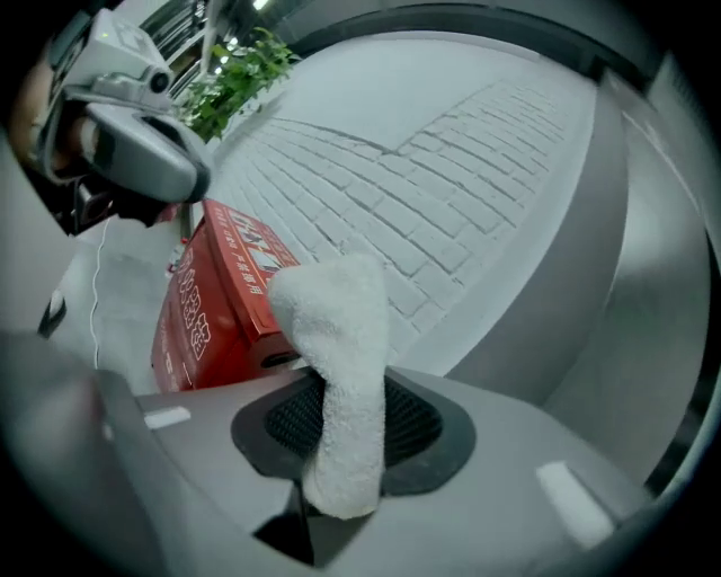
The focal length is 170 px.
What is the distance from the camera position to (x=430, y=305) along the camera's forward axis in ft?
1.017

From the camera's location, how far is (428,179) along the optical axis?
357 millimetres

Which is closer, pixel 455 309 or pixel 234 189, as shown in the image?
pixel 455 309

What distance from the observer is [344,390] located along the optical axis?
0.242 ft

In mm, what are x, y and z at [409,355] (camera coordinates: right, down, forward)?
(93, 137, 304)

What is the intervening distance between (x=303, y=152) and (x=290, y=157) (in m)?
0.070

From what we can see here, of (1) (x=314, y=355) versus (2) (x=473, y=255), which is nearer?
(1) (x=314, y=355)

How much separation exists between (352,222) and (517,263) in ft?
1.201

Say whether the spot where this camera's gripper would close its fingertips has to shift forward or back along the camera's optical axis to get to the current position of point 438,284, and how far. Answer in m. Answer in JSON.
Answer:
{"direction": "forward", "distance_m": 0.205}

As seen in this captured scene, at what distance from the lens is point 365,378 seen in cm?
7.7

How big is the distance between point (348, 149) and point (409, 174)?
0.238 meters

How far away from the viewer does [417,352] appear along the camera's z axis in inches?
11.81

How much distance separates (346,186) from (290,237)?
0.701 ft

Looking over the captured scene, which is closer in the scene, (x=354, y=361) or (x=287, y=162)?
(x=354, y=361)

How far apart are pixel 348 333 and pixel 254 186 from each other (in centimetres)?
82.0

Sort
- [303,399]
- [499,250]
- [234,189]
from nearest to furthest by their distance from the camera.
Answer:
[303,399] → [499,250] → [234,189]

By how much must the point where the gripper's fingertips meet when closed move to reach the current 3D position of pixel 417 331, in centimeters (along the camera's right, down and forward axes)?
(11.5, 3.9, 20.3)

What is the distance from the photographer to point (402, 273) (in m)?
0.339

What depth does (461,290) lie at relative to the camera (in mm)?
295

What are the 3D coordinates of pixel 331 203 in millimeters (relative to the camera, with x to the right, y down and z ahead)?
(-78, -219, 434)

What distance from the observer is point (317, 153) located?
50.6cm

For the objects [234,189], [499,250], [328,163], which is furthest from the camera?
[234,189]

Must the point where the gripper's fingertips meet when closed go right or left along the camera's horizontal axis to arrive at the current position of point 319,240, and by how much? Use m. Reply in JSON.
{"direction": "left", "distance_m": 0.099}

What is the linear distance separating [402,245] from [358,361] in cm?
30.9

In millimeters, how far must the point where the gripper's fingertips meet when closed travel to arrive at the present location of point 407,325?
234

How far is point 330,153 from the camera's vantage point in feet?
1.581

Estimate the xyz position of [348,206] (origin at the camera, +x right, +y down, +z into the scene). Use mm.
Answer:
(-31, -197, 413)
